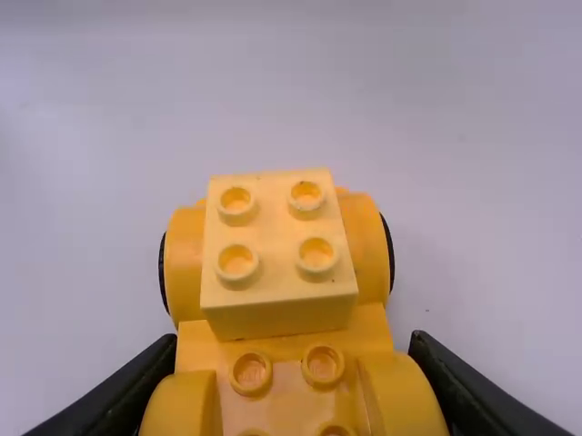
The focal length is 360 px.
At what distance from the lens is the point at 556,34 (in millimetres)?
210

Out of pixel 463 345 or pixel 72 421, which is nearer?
pixel 72 421

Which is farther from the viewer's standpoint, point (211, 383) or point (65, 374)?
point (65, 374)

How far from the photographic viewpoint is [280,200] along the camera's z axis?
80 mm

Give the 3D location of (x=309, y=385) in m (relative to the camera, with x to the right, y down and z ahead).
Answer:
(0.004, 0.034, 0.075)

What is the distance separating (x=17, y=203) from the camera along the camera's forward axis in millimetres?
140

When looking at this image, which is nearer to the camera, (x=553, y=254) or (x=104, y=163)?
(x=553, y=254)

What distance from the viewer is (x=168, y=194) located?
142 millimetres

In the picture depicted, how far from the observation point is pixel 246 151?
155 millimetres

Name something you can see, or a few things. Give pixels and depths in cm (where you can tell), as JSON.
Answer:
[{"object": "pale yellow block", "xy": [276, 244], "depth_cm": 7.4}, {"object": "black wheel", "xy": [390, 252]}]

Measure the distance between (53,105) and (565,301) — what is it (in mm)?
233

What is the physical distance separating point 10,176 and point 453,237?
0.18m

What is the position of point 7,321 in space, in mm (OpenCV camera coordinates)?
(-90, 31, 112)

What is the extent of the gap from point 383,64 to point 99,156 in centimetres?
15.2

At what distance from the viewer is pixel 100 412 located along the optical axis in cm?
5.8

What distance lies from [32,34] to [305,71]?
0.18 m

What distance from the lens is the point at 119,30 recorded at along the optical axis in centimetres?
22.4

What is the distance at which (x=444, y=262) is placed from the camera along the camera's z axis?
121 mm
